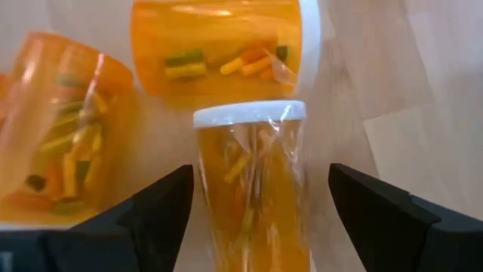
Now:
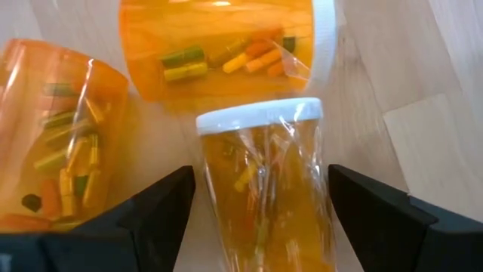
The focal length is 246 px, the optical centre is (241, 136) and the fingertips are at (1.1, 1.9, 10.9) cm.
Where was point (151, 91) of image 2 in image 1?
[154, 87]
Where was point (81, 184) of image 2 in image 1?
[83, 168]
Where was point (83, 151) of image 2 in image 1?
[87, 138]
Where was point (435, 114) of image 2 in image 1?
[410, 124]
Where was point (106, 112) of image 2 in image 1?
[112, 103]
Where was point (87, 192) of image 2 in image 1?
[89, 176]
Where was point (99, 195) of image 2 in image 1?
[99, 179]
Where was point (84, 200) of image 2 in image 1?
[85, 183]
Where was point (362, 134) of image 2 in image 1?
[343, 138]
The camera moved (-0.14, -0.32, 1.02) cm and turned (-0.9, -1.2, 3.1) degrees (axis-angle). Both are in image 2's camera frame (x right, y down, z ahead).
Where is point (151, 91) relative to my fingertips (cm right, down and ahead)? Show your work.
Same point in image 1: (154, 87)
Lens distortion: small
Corrected for the turn = (154, 87) rotated by (0.9, 1.2, -3.1) degrees = (157, 88)
Disparity in x = 157 - 151 = 6 px, too small to triangulate
Depth by eye ≈ 10.2 cm
Right of the camera = (x - centre x) * depth / focal length = (151 - 241) * 10.2 / 246 = -3.7 cm
Down from the camera = (y - centre y) * depth / focal length = (91 - 136) * 10.2 / 246 = -1.9 cm
From the fingertips = (right, down, depth) - fingertips = (-3.7, -1.9, 10.2) - (1.1, 1.9, 10.9) = (-4.8, -3.8, -0.7) cm
Between the fingers? no
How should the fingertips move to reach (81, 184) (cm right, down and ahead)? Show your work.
Same point in image 1: (83, 168)
Lens distortion: small
Corrected for the turn = (83, 168) rotated by (0.9, 1.2, -3.1) degrees = (92, 172)
Disparity in y = 172 - 184 = -12 px
Pixels from centre = 172 - 136 = 36 px
Depth = (focal length * move down - pixels from centre * move ahead) / disparity = (246 * (-0.32) - 36 * 1.02) / (-12) = (-78.72 - 36.72) / (-12) = -115.44 / (-12) = 9.6 cm
Right of the camera = (x - centre x) * depth / focal length = (81 - 241) * 9.6 / 246 = -6.2 cm
Down from the camera = (y - centre y) * depth / focal length = (184 - 136) * 9.6 / 246 = 1.9 cm
From the fingertips = (right, down, depth) - fingertips = (-6.2, 1.9, 9.6) - (1.1, 1.9, 10.9) = (-7.3, 0.0, -1.3) cm
Between the fingers? no
